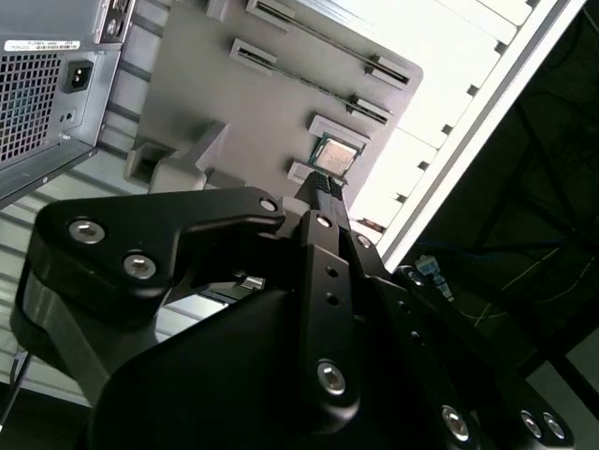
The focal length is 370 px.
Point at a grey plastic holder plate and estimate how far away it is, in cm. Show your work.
Pixel: (200, 86)
Edges: (160, 50), (387, 139)
Size in the image = sqrt((387 - 160)**2 + (139 - 50)**2) = 244 px
True size ~ 21.6 cm
Distance from the camera = focal length * true size / size in the image = 370 * 21.6 / 244 = 32.8 cm
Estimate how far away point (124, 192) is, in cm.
37.5
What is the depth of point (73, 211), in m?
0.075
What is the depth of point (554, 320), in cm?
150.2
